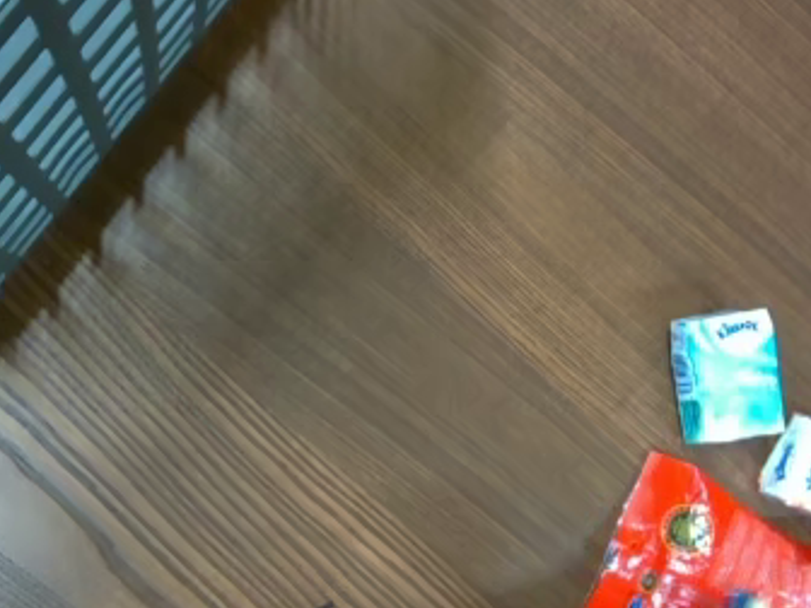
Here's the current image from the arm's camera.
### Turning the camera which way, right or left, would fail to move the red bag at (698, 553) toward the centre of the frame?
left

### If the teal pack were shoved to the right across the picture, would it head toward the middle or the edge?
the edge

